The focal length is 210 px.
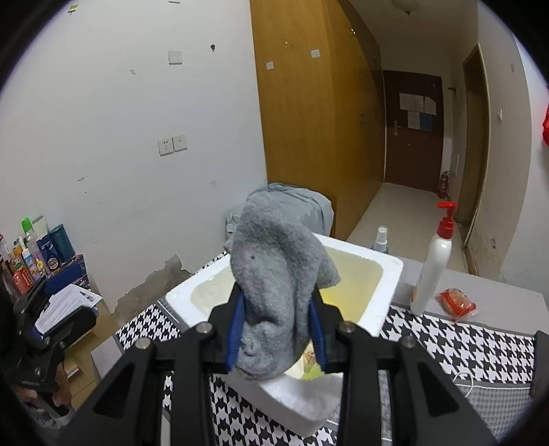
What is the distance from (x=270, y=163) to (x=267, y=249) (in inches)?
62.76

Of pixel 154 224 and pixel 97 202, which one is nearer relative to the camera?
pixel 97 202

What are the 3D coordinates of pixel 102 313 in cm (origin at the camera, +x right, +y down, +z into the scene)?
(-92.8, 43.1, 78.4)

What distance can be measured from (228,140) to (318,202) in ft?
2.388

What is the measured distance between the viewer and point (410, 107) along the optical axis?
2.460 m

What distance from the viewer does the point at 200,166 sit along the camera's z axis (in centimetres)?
114.8

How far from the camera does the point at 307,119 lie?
4.097 ft

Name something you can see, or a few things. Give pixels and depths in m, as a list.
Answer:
- white foam box [388,274]: 0.177 m
- pump bottle [434,261]: 0.243 m

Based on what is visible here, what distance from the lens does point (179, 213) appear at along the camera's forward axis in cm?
111.2

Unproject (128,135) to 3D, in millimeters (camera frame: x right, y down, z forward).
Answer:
(-703, -469, 745)

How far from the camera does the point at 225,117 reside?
3.871 feet

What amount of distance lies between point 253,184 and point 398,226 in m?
1.612

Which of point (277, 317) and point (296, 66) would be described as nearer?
point (277, 317)

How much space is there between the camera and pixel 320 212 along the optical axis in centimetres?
135.5

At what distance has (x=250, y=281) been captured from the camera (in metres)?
0.104

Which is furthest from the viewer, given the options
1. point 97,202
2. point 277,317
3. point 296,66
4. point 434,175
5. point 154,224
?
point 434,175

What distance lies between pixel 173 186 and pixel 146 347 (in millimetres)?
1144

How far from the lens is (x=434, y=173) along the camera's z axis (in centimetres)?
271.1
